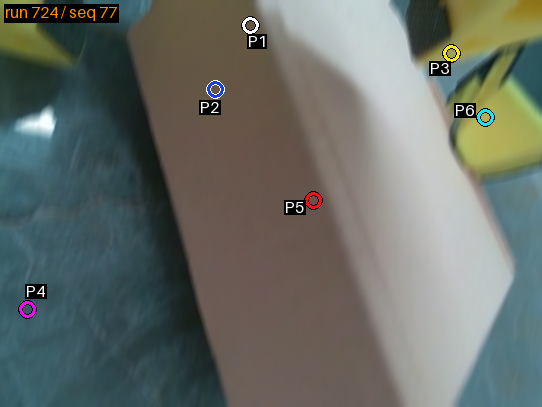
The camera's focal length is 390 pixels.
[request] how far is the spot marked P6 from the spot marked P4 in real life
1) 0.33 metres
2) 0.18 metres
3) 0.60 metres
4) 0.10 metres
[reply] 2)
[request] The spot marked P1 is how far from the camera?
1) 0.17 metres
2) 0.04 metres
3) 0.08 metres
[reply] 3)
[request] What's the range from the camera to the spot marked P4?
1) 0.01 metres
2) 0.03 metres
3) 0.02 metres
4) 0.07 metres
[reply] 4)
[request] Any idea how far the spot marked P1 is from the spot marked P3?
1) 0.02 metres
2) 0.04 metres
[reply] 2)
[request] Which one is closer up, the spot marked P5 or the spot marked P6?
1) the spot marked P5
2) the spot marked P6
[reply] 1)
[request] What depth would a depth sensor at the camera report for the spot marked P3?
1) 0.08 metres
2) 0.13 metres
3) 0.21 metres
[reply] 1)
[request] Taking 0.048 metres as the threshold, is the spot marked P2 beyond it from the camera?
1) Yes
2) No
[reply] 1)
